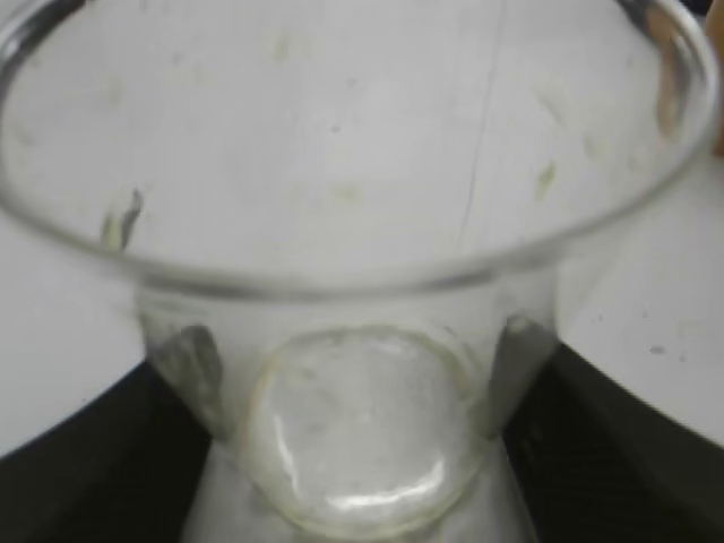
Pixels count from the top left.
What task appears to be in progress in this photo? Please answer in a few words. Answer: Gripping or handling a container.
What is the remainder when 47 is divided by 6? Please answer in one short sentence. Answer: The remainder is 5.
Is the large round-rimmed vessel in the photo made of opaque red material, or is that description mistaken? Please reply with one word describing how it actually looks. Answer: Transparent
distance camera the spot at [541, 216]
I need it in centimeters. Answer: ~18.1 centimetres
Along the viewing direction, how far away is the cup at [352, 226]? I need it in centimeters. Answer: ~18.7 centimetres
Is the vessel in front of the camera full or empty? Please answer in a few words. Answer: It appears empty.
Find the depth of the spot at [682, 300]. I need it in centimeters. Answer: ~14.0 centimetres
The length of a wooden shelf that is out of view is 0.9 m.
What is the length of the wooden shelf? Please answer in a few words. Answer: 0.9 m
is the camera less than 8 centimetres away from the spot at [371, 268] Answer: no
